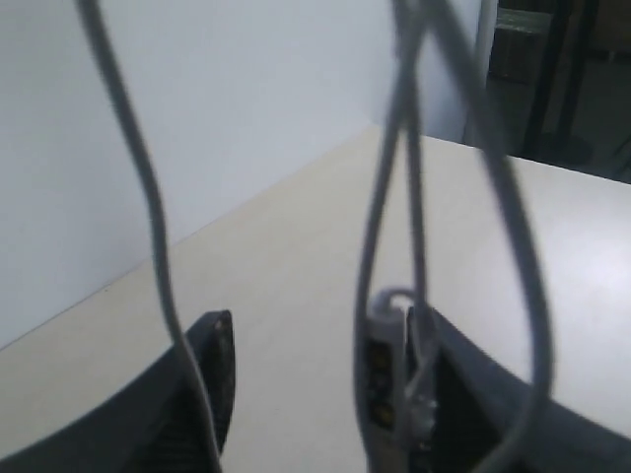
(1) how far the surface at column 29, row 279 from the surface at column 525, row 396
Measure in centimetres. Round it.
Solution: My estimate is 59 cm.
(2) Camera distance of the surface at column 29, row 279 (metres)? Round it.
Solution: 0.55 m, roughly.
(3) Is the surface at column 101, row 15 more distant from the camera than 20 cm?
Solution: Yep
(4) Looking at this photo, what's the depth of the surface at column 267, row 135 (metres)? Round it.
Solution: Somewhere near 0.78 m.
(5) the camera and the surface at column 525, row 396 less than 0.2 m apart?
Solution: Yep
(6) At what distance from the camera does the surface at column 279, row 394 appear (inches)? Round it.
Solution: 19 in.
